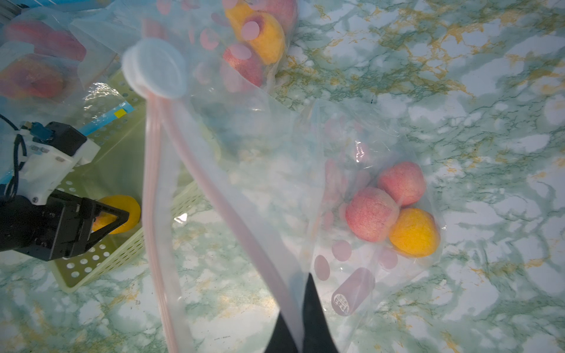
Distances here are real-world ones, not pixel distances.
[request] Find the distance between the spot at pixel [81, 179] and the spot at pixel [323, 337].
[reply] roughly 20.7 inches
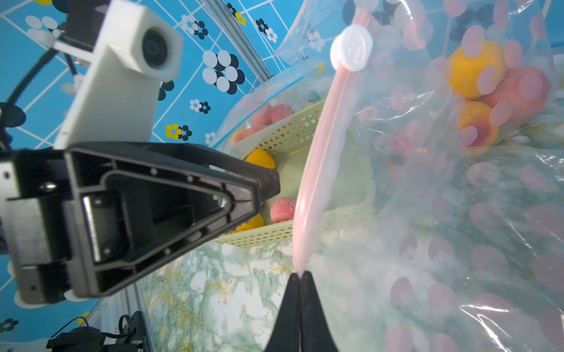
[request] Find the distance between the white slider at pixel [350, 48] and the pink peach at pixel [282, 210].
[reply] roughly 10.1 inches
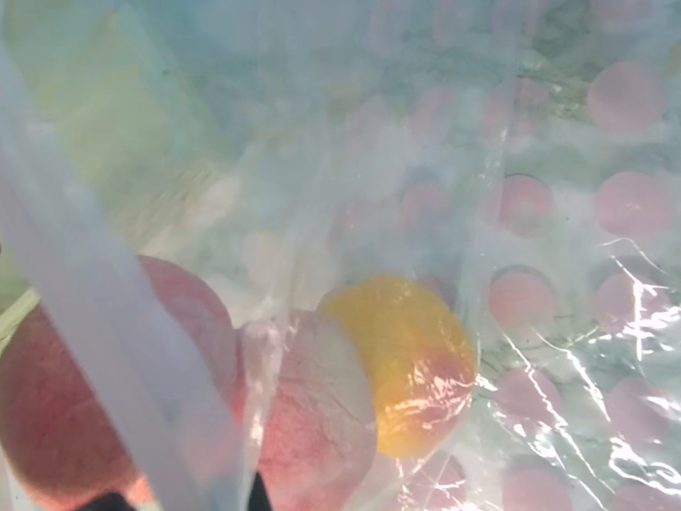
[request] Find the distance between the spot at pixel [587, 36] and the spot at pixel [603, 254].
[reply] roughly 3.4 inches
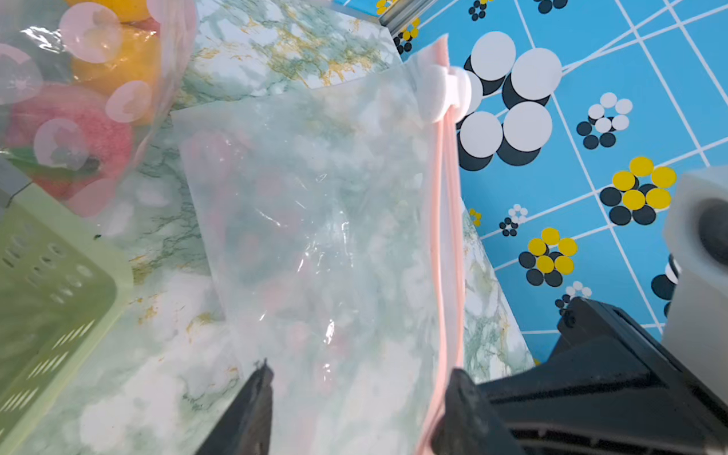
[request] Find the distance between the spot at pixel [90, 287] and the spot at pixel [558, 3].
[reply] roughly 27.0 inches
